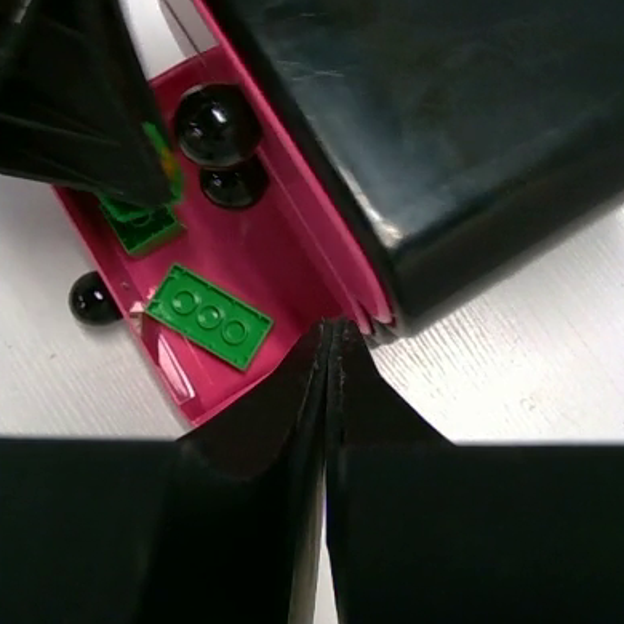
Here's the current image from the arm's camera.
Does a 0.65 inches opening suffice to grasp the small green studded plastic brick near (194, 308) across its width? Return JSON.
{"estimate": false}

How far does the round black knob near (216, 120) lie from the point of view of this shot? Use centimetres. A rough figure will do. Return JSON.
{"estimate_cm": 21}

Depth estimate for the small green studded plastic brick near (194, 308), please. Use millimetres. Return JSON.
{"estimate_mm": 339}

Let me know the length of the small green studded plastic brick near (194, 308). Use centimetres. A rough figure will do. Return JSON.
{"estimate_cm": 6}

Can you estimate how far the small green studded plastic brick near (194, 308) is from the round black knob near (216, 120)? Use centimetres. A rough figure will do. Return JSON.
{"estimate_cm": 15}

